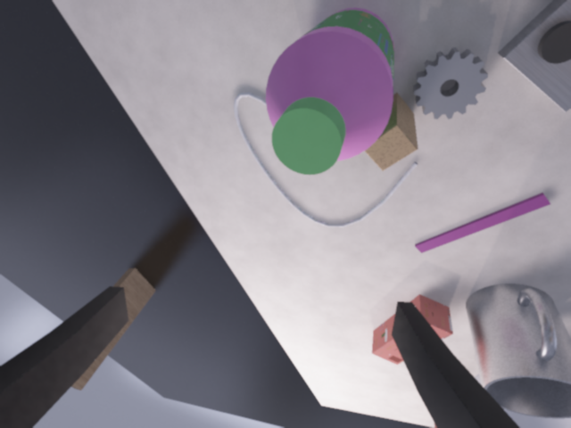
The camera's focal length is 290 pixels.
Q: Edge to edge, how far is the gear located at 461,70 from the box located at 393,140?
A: 7 mm.
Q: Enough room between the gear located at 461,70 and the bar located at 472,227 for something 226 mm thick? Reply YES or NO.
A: NO.
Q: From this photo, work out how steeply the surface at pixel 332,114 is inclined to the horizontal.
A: 90 deg.
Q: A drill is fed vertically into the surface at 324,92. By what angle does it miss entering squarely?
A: 55 deg.
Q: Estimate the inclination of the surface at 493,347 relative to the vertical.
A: 0 deg.
